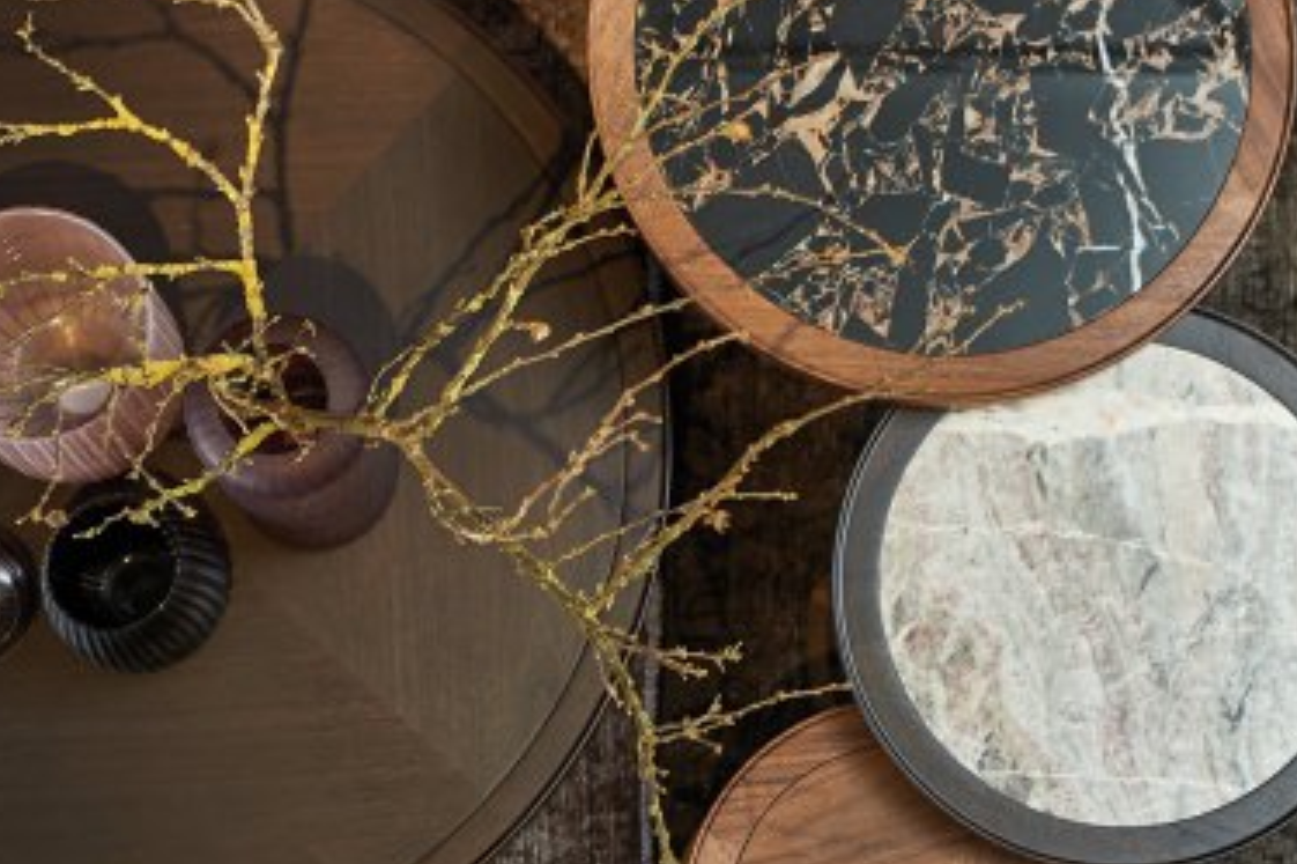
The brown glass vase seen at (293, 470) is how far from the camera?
2.1 meters
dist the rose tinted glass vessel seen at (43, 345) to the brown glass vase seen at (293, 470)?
0.3 meters
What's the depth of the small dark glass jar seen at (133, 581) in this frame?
2.2 meters
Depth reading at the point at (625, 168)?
2.4 meters
